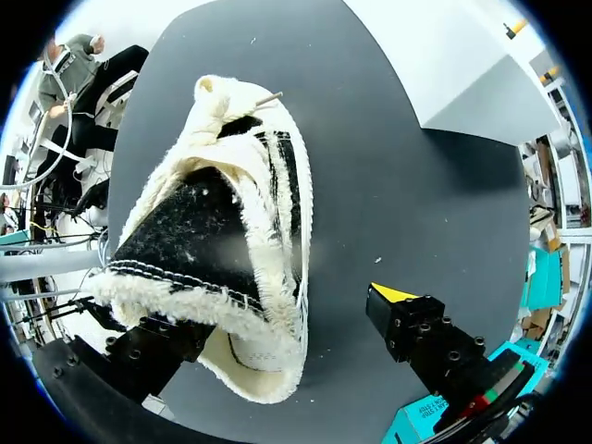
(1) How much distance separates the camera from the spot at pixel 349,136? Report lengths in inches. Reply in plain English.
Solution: The spot at pixel 349,136 has a depth from the camera of 6.3 in.
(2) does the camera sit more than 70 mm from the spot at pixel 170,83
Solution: yes
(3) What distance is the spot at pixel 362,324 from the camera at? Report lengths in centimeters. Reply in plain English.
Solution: The spot at pixel 362,324 sits 15.6 cm from the camera.
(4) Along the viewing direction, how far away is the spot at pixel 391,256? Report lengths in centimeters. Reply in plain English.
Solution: In camera coordinates, the spot at pixel 391,256 has a depth of 15.8 cm.
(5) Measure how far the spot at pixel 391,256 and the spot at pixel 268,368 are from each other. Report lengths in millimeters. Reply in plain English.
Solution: The distance from the spot at pixel 391,256 to the spot at pixel 268,368 is 154 mm.
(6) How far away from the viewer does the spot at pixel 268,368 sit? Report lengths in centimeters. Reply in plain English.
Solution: The distance from the camera to the spot at pixel 268,368 is 14.2 cm.
